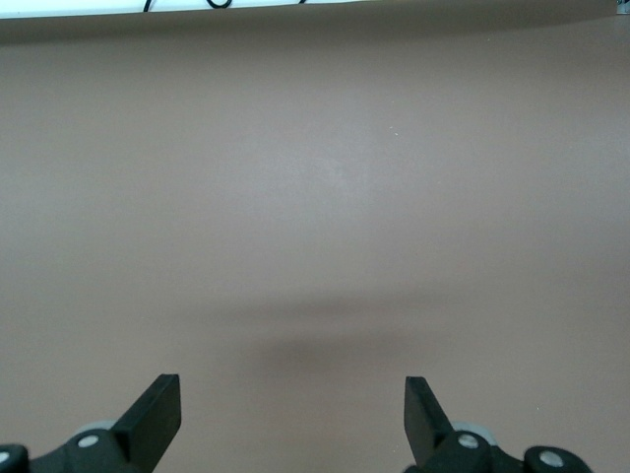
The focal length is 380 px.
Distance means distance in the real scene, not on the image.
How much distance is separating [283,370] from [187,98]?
1.405ft

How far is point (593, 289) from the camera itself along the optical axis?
0.56 metres

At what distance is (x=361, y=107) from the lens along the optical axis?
0.56m

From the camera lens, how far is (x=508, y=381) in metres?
0.57

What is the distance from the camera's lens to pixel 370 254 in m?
0.56

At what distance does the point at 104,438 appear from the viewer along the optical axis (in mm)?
96

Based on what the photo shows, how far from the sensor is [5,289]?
0.53m

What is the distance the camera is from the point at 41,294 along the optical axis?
57.2 cm

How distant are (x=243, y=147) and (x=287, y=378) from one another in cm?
35.1

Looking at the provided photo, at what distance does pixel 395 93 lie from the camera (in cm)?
55.5

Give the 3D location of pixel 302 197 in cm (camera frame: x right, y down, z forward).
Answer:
(-2.2, -6.5, 56.0)

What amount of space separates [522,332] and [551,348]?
0.164ft

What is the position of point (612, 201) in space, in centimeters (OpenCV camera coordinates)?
(43.0, -5.9, 55.4)

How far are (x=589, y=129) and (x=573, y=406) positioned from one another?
40.9cm

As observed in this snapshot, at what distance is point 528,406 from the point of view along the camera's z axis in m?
0.57

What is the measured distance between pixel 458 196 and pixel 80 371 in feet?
2.05

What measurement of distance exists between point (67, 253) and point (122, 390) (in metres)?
0.22

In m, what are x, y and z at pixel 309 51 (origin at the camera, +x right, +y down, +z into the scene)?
(-0.012, -0.279, 0.559)
